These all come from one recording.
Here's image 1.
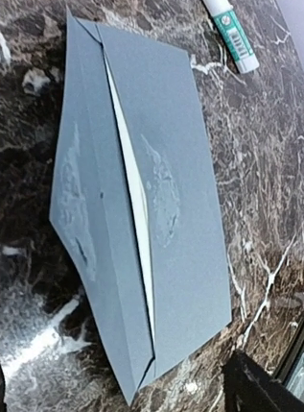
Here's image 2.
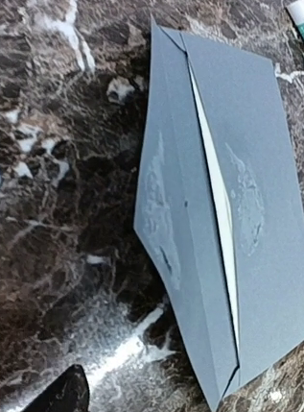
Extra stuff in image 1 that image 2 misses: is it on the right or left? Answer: right
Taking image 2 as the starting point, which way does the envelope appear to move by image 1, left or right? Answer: left
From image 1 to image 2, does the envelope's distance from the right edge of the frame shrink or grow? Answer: shrink
